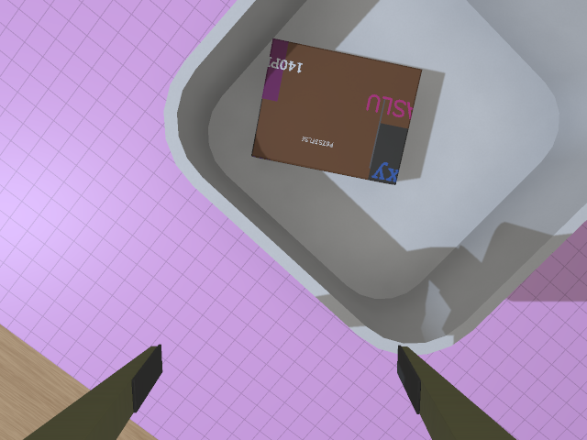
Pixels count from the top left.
depth check: the box at (335, 112) vs pixel (16, 258), which is farther
[A] pixel (16, 258)
[B] the box at (335, 112)
Answer: A
I'd like the distance from the camera to the bin at (457, 167).
[A] 23.4 centimetres
[B] 15.7 centimetres
Answer: A
Is the gap between the camera and pixel (14, 267) smaller than 50 centimetres?
[A] Yes
[B] No
Answer: A
For this image, is pixel (62, 161) less than 49 centimetres away from the camera?
[A] Yes
[B] No
Answer: A
Please report the distance between the lens and pixel (543, 341).
[A] 51.5 centimetres
[B] 25.0 centimetres
Answer: B
How far away does pixel (94, 324) sit from the point where this was shot?
[A] 37.0 centimetres
[B] 16.7 centimetres
[C] 55.1 centimetres
[D] 24.8 centimetres
Answer: D
What distance is pixel (423, 104) from the camera at?
[A] 92.3 centimetres
[B] 22.9 centimetres
[C] 58.0 centimetres
[D] 36.5 centimetres
Answer: B
Could you estimate how far pixel (137, 0) is from the camera?
[A] 9.1 centimetres
[B] 35.4 centimetres
[C] 14.3 centimetres
[D] 22.5 centimetres
Answer: D
